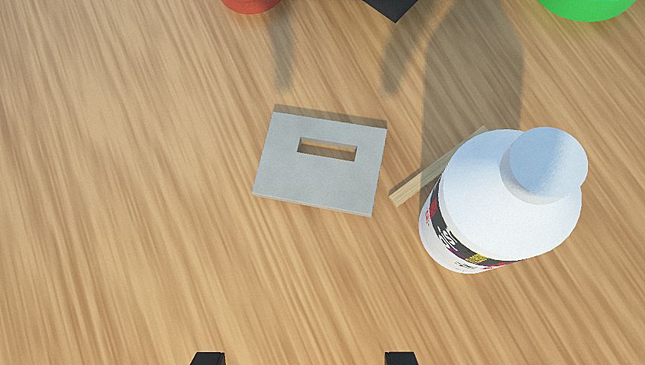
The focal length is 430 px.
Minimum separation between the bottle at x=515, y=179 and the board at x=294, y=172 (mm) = 35 millimetres
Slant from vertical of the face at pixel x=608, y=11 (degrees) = 0 deg
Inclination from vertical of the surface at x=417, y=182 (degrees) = 90 deg
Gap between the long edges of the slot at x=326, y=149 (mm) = 13 millimetres
